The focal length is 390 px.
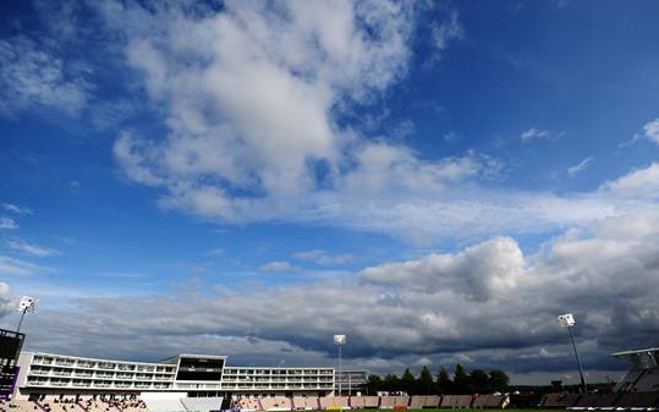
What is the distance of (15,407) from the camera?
8056 cm

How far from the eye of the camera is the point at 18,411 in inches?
3105

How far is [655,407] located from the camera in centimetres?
6240

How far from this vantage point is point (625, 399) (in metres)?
70.1

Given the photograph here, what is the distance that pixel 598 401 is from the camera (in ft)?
243

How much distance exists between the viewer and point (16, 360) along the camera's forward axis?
78242 mm
